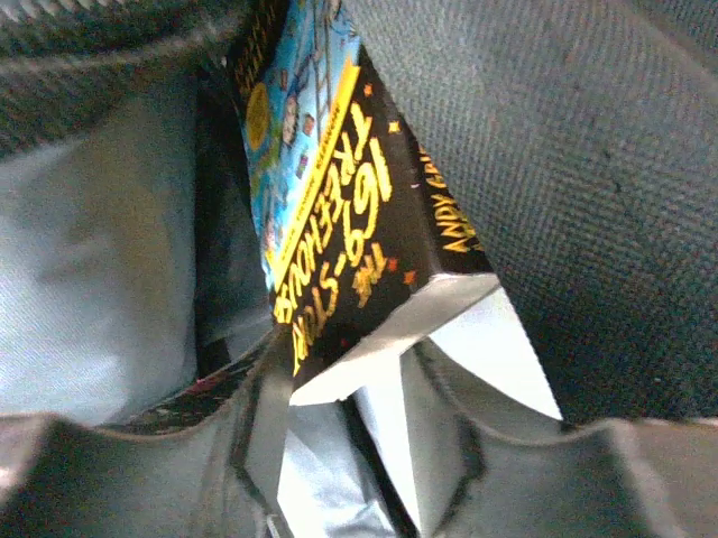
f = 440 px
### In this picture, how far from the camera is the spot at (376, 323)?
About 10.4 centimetres.

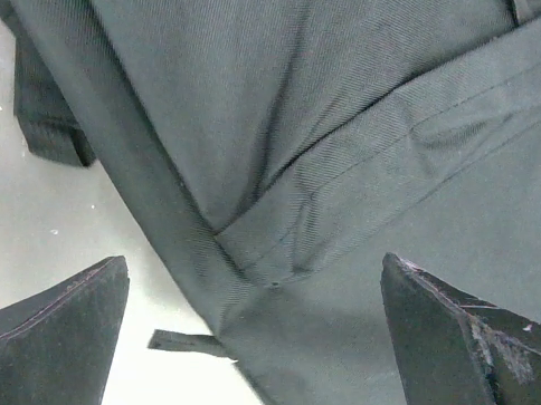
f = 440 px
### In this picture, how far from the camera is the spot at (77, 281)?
About 11.5 centimetres.

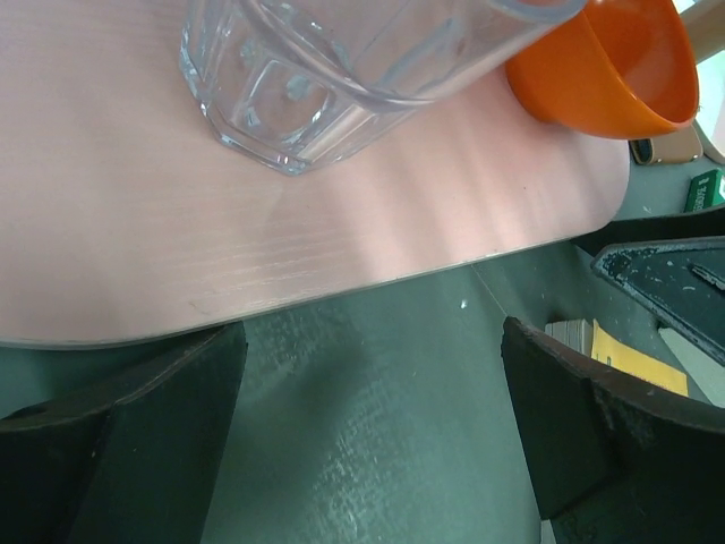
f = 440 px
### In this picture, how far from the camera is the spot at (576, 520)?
About 9.4 centimetres.

